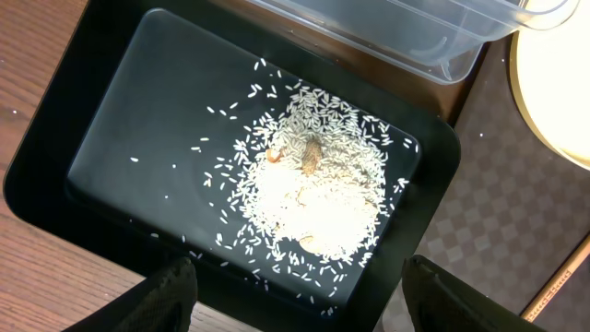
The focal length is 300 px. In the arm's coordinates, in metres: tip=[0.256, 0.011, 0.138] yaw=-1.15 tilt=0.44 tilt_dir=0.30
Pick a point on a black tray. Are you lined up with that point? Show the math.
Black tray: pixel (40, 202)
Going straight down, the gripper lands at: (285, 205)
Error right in the image ~ -0.178 m
Error up in the image ~ 0.004 m
Image right, in the arm's axes = (cos(yaw), sin(yaw)) = (cos(-1.15), sin(-1.15)) = (0.408, -0.913)
Image up, in the arm's axes = (-sin(yaw), cos(yaw)) = (0.913, 0.408)
Move = error right * image right + error up * image up = -0.178 * (0.408, -0.913) + 0.004 * (0.913, 0.408) = (-0.069, 0.164) m
Target = tip + move = (0.256, 0.011) + (-0.069, 0.164) = (0.187, 0.175) m
Length of the move = sqrt((-0.069)**2 + 0.164**2) = 0.178 m
Lined up (within 0.02 m)? 0.178 >= 0.02, so no
